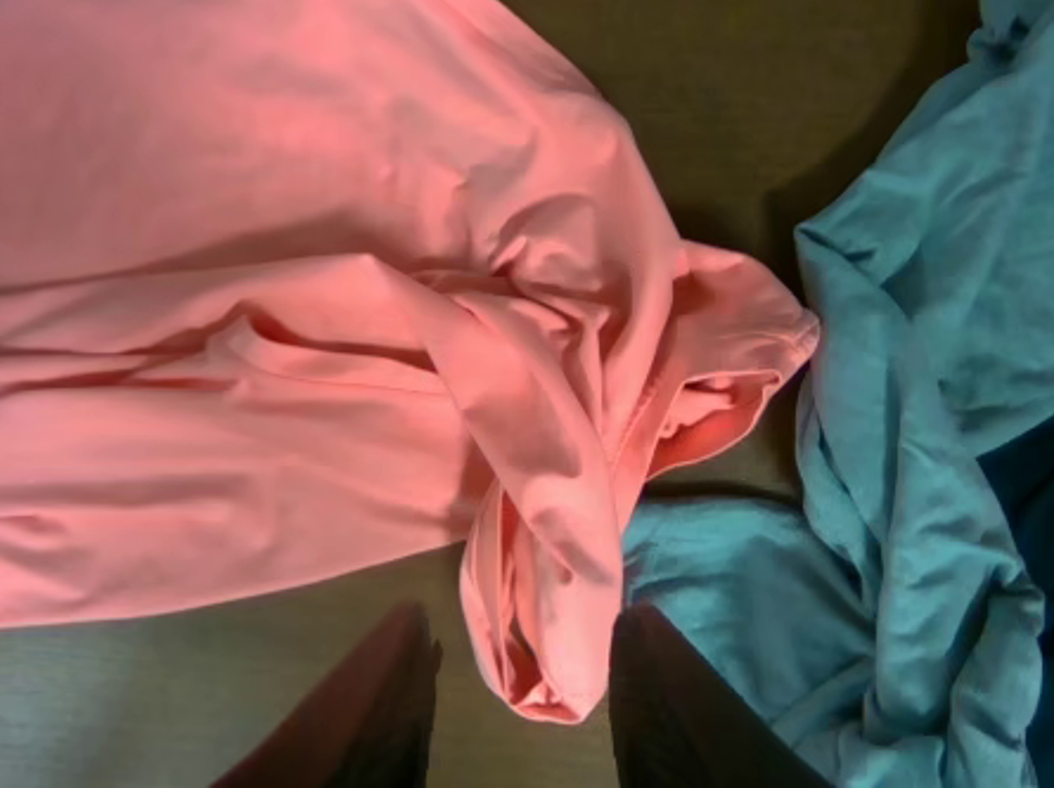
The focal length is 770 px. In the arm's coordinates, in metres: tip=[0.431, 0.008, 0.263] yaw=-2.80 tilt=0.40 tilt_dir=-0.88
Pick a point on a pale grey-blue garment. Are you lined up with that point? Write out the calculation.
Pale grey-blue garment: pixel (955, 254)
Going straight down, the gripper lands at: (595, 423)
Offset right in the image ≈ 0.141 m
Offset up in the image ≈ 0.066 m
Image right, in the arm's axes = (cos(yaw), sin(yaw)) = (cos(-2.80), sin(-2.80)) = (-0.942, -0.335)
Image up, in the arm's axes = (-sin(yaw), cos(yaw)) = (0.335, -0.942)
Move = offset right × image right + offset up × image up = 0.141 × (-0.942, -0.335) + 0.066 × (0.335, -0.942) = (-0.111, -0.109) m
Goal = tip + move = (0.431, 0.008) + (-0.111, -0.109) = (0.320, -0.101) m
Length of the move = √((-0.111)² + (-0.109)²) = 0.156 m
Lined up (within 0.02 m)? 0.156 ≥ 0.02, so no
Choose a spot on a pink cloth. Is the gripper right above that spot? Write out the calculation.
Pink cloth: pixel (254, 315)
Going straight down, the gripper lands at: (595, 423)
Offset right in the image ≈ -0.156 m
Offset up in the image ≈ 0.039 m
Image right, in the arm's axes = (cos(yaw), sin(yaw)) = (cos(-2.80), sin(-2.80)) = (-0.942, -0.335)
Image up, in the arm's axes = (-sin(yaw), cos(yaw)) = (0.335, -0.942)
Move = offset right × image right + offset up × image up = -0.156 × (-0.942, -0.335) + 0.039 × (0.335, -0.942) = (0.160, 0.016) m
Goal = tip + move = (0.431, 0.008) + (0.160, 0.016) = (0.591, 0.024) m
Length of the move = √(0.160² + 0.016²) = 0.161 m
Lined up (within 0.02 m)? 0.161 ≥ 0.02, so no
